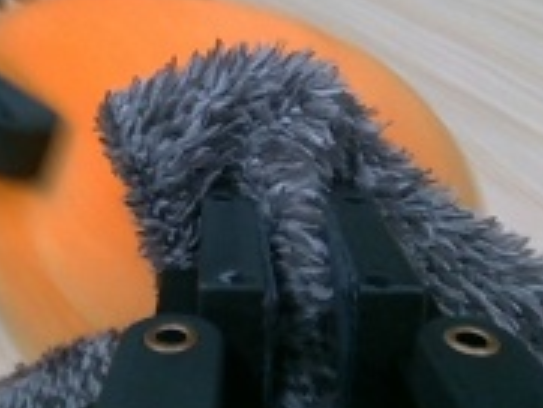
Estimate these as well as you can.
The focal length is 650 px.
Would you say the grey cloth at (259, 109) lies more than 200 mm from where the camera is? no
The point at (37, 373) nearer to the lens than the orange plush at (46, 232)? yes
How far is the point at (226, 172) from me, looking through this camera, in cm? 10.5 cm
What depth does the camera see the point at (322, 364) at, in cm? 8.5 cm
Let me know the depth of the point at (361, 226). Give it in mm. 88 mm
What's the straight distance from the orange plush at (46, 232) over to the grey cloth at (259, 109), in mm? 44 mm
